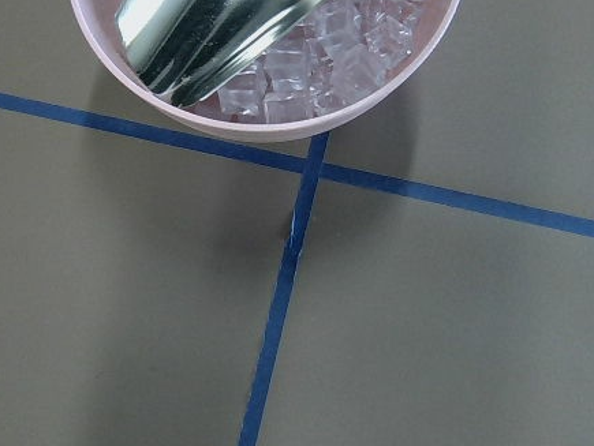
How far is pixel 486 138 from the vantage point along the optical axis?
39.7 cm

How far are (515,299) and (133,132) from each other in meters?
0.252

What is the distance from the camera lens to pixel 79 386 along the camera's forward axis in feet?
1.193

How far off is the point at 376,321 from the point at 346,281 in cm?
2.9

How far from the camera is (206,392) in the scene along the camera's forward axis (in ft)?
1.196

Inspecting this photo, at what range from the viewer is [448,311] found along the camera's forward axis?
1.234 feet

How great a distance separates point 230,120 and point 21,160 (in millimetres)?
148

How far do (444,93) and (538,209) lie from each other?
0.090 meters

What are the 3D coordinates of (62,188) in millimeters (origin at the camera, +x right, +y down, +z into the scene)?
(-147, -21, 387)

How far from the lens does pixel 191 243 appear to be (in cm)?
38.1

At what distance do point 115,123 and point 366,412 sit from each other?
234 mm

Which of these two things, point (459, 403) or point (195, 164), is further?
point (195, 164)

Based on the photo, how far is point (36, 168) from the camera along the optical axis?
38.9 centimetres

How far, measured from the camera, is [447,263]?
15.01 inches

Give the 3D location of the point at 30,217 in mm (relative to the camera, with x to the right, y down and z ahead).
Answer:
(-166, -3, 383)

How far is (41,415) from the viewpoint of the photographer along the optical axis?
360mm

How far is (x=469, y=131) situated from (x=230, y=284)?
17.4 cm

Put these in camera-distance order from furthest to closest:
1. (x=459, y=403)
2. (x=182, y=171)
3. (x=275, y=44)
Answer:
(x=182, y=171)
(x=459, y=403)
(x=275, y=44)

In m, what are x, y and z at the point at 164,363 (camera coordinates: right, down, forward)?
(-0.078, 0.083, 0.367)

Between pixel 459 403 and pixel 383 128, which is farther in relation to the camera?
pixel 383 128

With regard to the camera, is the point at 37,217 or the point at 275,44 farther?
the point at 37,217

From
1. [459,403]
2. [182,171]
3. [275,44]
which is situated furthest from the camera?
[182,171]

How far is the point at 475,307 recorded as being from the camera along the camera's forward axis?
1.236 feet
